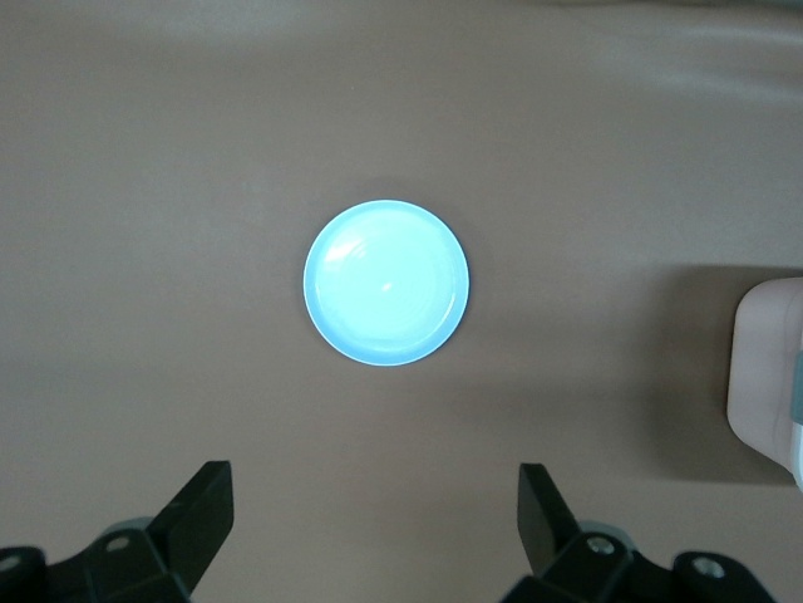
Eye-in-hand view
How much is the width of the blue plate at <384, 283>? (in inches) roughly 7.4 inches
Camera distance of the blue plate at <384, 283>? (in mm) roughly 558 millimeters
